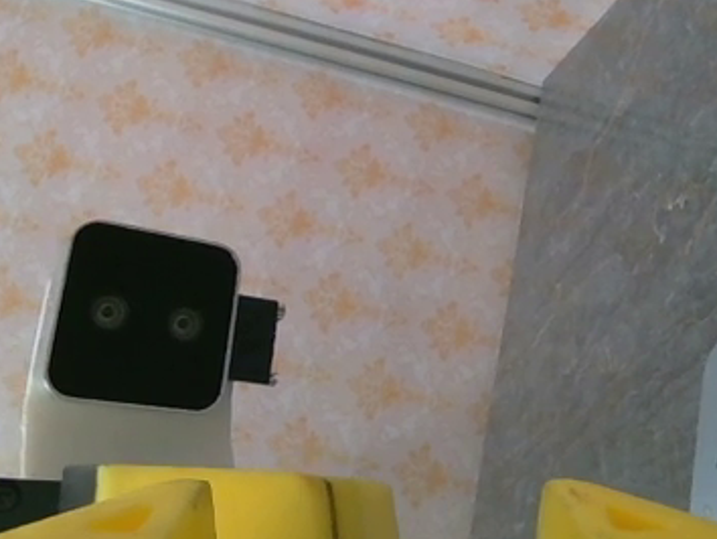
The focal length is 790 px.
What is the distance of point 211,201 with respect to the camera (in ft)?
2.581

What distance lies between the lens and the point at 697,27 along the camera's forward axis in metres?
0.481

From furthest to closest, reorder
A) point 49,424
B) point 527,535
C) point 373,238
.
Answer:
point 373,238 → point 527,535 → point 49,424

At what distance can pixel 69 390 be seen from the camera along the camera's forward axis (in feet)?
0.589

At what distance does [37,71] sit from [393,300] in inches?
16.62

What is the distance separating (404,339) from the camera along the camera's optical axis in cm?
79.2

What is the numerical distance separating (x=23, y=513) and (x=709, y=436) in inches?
7.86

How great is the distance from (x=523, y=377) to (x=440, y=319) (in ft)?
0.536

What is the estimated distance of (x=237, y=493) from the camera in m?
0.111

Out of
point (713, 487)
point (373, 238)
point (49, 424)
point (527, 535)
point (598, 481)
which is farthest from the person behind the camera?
point (373, 238)

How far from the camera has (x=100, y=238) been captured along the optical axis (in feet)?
0.610

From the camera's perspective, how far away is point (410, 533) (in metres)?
0.758

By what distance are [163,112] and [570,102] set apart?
1.308 ft

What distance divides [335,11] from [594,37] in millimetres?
262

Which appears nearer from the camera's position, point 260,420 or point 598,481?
point 598,481

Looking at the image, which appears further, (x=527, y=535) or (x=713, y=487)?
(x=527, y=535)

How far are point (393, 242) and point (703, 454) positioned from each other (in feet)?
1.863

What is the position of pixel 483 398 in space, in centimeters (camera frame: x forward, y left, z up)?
(79.2, -12.4, -12.6)

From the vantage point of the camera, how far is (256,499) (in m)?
0.110

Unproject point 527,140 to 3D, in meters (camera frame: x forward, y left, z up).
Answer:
(0.855, -0.185, 0.141)

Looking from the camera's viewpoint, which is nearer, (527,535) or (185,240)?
(185,240)

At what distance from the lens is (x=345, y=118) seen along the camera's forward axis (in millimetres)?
825

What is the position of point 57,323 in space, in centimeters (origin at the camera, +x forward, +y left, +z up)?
(18.0, 6.7, -1.2)
